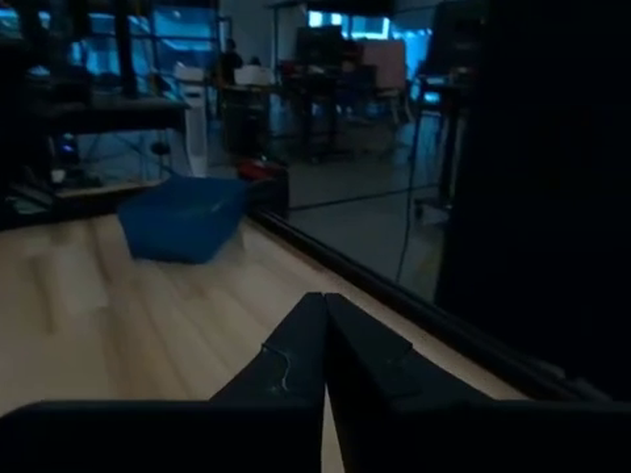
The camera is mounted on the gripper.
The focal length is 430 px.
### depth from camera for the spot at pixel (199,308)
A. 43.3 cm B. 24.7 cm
A

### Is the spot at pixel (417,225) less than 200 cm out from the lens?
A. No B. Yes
A

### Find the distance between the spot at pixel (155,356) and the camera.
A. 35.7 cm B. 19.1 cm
A

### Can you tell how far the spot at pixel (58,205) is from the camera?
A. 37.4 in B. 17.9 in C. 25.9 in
C

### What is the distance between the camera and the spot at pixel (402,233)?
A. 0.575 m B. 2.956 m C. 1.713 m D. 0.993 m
B

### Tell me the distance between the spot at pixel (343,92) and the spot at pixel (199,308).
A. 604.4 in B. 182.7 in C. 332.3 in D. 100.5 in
B

